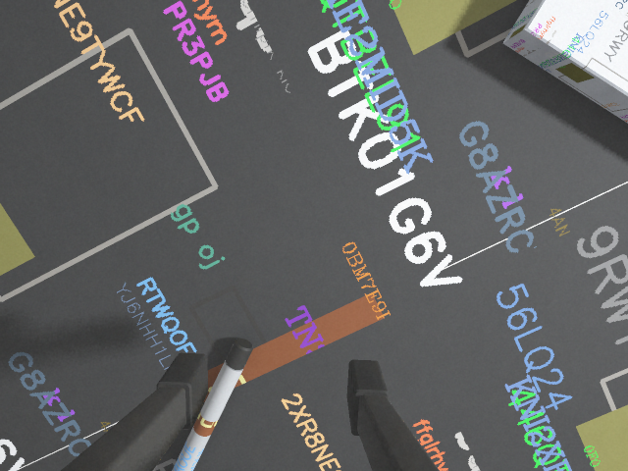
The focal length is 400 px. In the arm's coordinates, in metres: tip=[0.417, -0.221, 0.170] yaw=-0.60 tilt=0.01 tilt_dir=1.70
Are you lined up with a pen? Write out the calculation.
Pen: pixel (214, 404)
Spot straight below the gripper: (293, 299)
Error right in the image ≈ -0.038 m
Error up in the image ≈ -0.055 m
Image right, in the arm's axes = (cos(yaw), sin(yaw)) = (cos(-0.60), sin(-0.60)) = (0.825, -0.565)
Image up, in the arm's axes = (-sin(yaw), cos(yaw)) = (0.565, 0.825)
Move = error right * image right + error up * image up = -0.038 * (0.825, -0.565) + (-0.055) * (0.565, 0.825) = (-0.062, -0.024) m
New position = tip + move = (0.417, -0.221) + (-0.062, -0.024) = (0.355, -0.245) m
Distance to move = sqrt((-0.062)^2 + (-0.024)^2) = 0.066 m
Lined up (within 0.02 m)? 0.066 >= 0.02, so no
